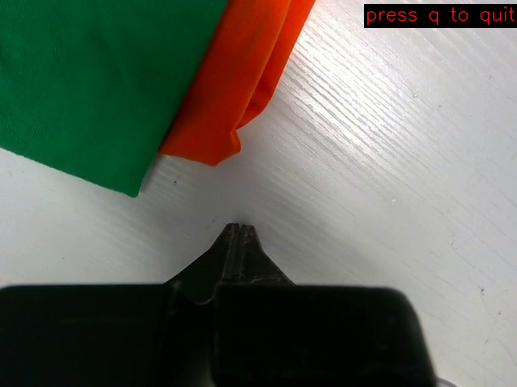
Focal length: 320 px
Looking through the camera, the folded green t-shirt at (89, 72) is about 10.7 centimetres away.
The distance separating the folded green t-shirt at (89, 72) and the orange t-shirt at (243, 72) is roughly 5.3 centimetres.
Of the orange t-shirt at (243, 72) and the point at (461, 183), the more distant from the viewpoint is the point at (461, 183).
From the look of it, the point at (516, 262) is 15.2 centimetres from the camera.
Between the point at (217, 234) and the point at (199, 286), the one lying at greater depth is the point at (217, 234).
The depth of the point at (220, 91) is 10.8 centimetres.
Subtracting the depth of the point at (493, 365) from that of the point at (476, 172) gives -3.6 centimetres.
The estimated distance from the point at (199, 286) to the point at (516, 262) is 16.0 centimetres.
